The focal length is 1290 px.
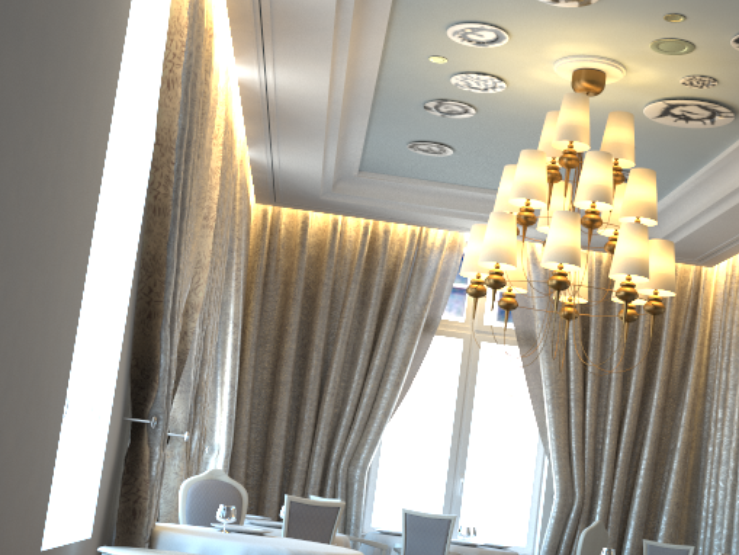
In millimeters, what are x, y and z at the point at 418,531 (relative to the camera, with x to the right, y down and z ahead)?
(423, 2174, 10998)

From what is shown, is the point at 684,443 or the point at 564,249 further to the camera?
the point at 684,443

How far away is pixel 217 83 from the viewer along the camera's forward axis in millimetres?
9116

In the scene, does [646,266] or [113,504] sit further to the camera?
[646,266]

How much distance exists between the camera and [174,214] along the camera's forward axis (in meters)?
7.33

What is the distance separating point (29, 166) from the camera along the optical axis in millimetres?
4423

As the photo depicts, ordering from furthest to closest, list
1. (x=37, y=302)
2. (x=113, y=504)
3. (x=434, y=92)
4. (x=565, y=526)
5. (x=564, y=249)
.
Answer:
(x=565, y=526) > (x=434, y=92) > (x=564, y=249) > (x=113, y=504) > (x=37, y=302)

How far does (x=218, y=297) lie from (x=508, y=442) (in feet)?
35.6

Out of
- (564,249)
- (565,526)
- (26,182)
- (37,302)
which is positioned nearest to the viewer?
(26,182)

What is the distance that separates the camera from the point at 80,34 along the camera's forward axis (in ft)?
16.2

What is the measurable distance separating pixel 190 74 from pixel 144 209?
0.81 m

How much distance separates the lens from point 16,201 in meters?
4.30

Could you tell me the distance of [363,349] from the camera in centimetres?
1350

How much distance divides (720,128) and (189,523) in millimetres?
5010

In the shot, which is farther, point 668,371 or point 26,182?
point 668,371

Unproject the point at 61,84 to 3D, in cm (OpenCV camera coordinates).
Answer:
(-113, -71, 475)

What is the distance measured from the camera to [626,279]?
8.29m

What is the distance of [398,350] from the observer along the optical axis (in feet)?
44.2

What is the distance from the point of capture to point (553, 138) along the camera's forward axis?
28.5ft

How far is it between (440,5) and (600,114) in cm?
226

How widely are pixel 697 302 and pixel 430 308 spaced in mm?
2911

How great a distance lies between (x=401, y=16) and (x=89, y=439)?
3513 mm

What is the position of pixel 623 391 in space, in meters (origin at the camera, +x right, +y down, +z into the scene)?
(2.73, 1.23, 13.84)
